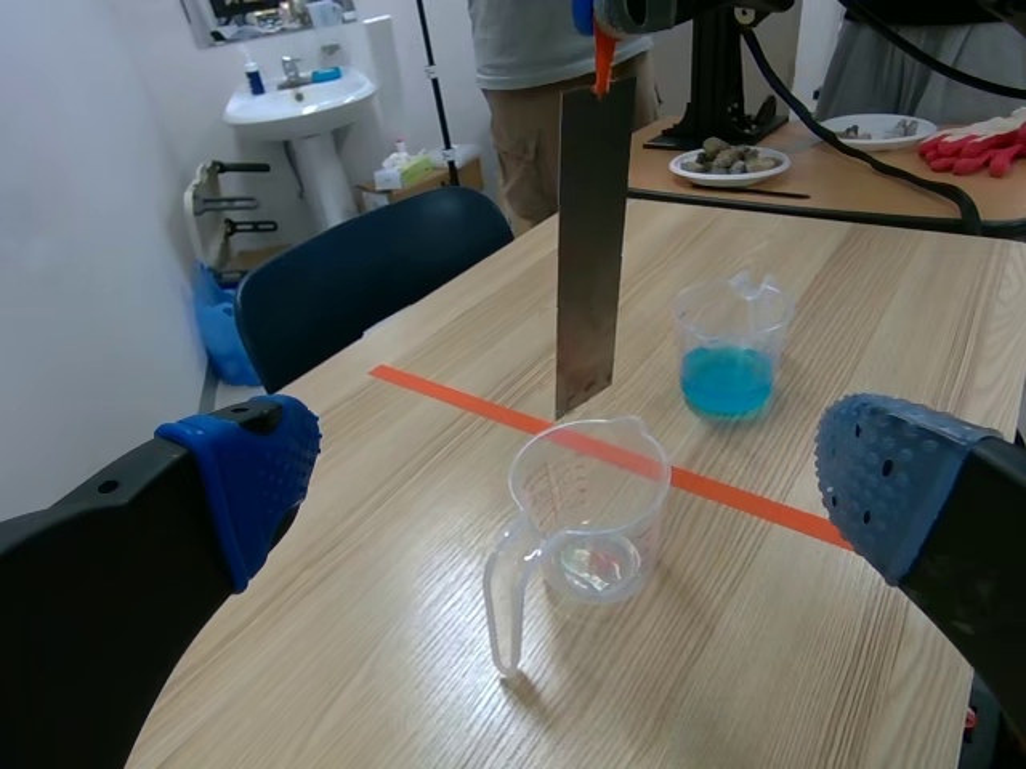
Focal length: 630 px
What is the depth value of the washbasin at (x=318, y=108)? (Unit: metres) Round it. 2.34 metres.
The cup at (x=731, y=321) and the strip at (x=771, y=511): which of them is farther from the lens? The cup.
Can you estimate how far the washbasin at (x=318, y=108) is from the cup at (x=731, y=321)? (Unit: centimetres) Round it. 227 centimetres.
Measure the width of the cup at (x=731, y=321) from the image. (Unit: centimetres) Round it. 8 centimetres.
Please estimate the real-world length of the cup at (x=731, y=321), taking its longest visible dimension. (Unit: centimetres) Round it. 12 centimetres.
